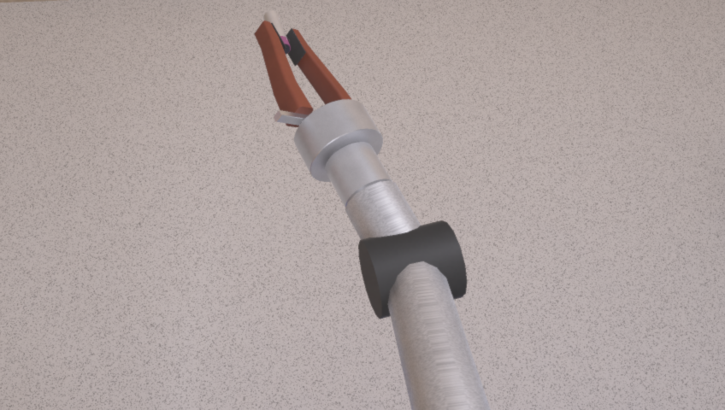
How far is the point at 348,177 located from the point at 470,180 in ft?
4.706

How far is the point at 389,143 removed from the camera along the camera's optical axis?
2.037 metres

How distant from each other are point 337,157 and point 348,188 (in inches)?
1.15

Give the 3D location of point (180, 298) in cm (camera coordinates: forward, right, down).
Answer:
(174.6, -44.8, 23.1)

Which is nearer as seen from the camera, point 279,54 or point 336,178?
point 336,178

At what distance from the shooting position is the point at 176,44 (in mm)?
2234

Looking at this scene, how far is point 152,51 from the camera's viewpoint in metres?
2.214

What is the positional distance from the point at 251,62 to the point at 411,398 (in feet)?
6.159

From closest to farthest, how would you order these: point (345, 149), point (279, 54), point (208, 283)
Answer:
point (345, 149) < point (279, 54) < point (208, 283)

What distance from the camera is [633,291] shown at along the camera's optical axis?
1.795 metres

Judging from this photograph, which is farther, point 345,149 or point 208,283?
point 208,283

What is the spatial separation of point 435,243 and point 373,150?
0.107m

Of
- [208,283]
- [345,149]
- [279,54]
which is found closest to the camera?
[345,149]

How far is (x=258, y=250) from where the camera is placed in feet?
5.997

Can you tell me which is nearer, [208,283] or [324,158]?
[324,158]

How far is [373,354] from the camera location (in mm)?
1680

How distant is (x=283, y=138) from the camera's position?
2.036 meters

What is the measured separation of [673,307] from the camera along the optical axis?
1773 millimetres

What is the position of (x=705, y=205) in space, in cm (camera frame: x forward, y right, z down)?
(195.1, 94.7, 0.1)

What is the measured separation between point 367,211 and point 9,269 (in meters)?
1.516

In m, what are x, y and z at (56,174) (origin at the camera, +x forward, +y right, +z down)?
(1.942, -0.839, -0.083)

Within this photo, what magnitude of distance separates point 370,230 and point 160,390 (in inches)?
48.39

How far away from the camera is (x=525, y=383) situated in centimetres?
165.1
